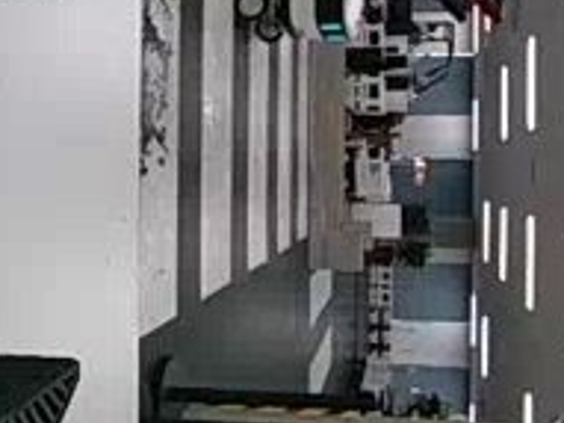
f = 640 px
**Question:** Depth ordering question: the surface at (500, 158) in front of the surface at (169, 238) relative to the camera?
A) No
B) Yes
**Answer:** A)

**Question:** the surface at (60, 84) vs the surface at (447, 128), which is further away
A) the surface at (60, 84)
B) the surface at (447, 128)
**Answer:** B)

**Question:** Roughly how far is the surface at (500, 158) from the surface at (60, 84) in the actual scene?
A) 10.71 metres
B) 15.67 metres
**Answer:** A)

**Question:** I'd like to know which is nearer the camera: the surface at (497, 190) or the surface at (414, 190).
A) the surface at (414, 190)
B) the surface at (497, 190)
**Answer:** B)

